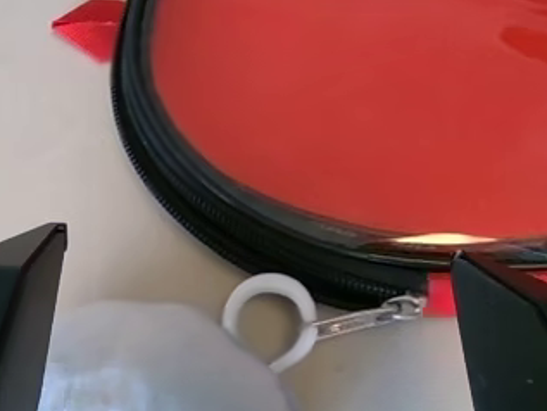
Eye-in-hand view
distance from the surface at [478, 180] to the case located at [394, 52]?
My estimate is 5.1 cm.
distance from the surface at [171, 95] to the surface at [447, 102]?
My estimate is 8.6 cm.
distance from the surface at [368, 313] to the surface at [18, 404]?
My estimate is 11.7 cm.
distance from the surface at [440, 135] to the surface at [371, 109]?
My estimate is 2.2 cm.
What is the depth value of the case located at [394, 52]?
It's 22.4 cm away.
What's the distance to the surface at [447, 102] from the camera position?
I'd estimate 21.5 cm.
